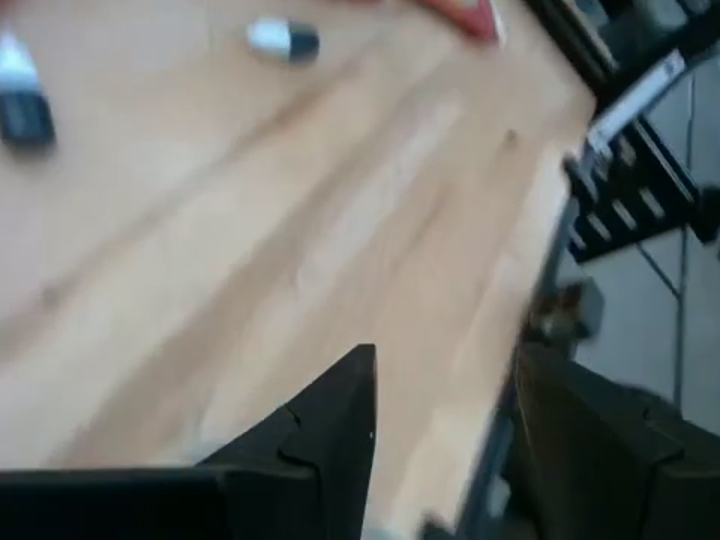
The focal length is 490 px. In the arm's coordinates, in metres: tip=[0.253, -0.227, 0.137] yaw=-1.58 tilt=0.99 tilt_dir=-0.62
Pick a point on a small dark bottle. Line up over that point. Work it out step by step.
Small dark bottle: pixel (24, 117)
Where the gripper would land: (205, 418)
Error right in the image ~ -0.092 m
Error up in the image ~ 0.107 m
Image right, in the arm's axes = (cos(yaw), sin(yaw)) = (cos(-1.58), sin(-1.58)) = (-0.009, -1.000)
Image up, in the arm's axes = (-sin(yaw), cos(yaw)) = (1.000, -0.009)
Move = error right * image right + error up * image up = -0.092 * (-0.009, -1.000) + 0.107 * (1.000, -0.009) = (0.108, 0.091) m
Target = tip + move = (0.253, -0.227) + (0.108, 0.091) = (0.361, -0.136) m
Length of the move = sqrt(0.108**2 + 0.091**2) = 0.141 m
Lined up before moving (within 0.02 m)? 0.141 >= 0.02, so no
